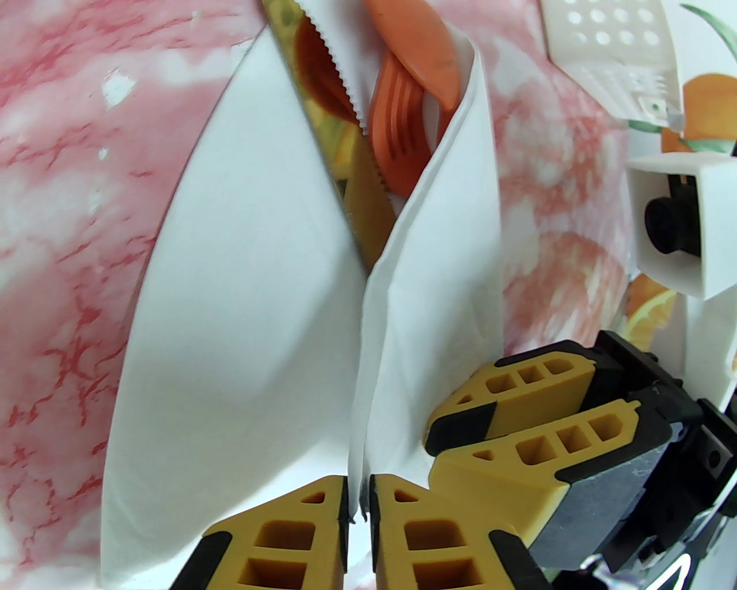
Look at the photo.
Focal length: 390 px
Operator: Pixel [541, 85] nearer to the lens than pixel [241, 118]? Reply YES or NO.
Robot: NO.
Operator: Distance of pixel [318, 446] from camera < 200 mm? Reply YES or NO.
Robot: YES.
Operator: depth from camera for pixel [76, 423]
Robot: 60 mm.
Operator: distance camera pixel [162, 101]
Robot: 61 mm.
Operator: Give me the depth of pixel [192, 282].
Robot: 74 mm.
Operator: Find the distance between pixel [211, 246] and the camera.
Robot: 75 mm.
